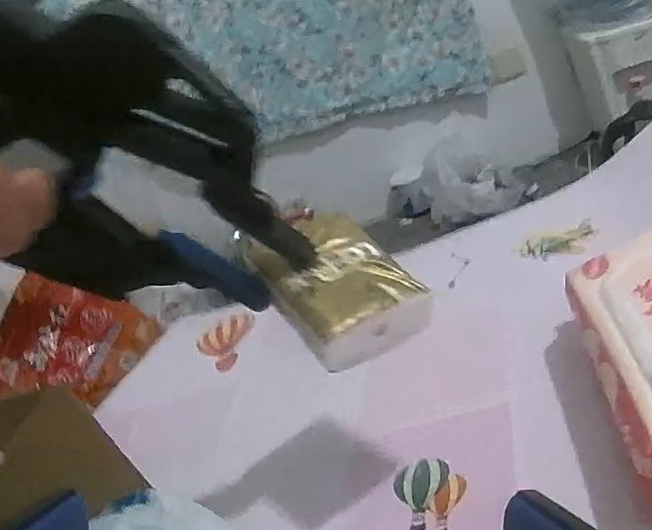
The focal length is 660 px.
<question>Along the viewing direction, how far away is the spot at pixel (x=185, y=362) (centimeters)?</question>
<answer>54.7 centimeters</answer>
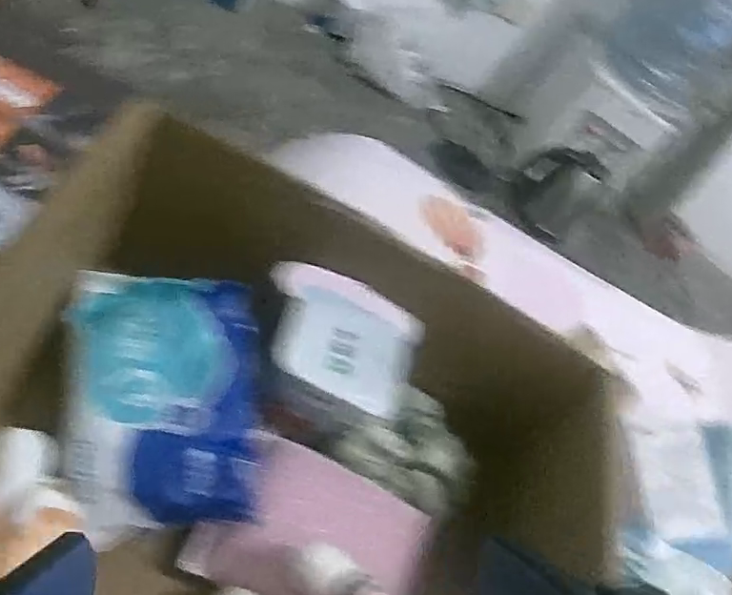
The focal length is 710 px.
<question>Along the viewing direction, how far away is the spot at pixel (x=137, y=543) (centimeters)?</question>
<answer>30.1 centimeters</answer>
